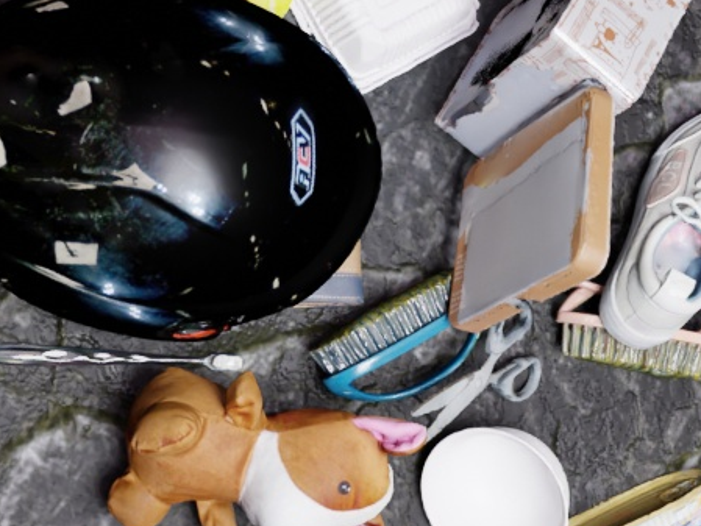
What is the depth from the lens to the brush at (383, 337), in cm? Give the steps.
Opposite edges: (311, 355), (450, 280)
Real size parallel to the image plane ≈ 11.8 cm
Apparent size = √((450 − 311)² + (355 − 280)²) = 158 px
Focal length ≈ 1430 px
Distance = focal length × real size ÷ apparent size = 1430 × 11.8 ÷ 158 = 106.8 cm
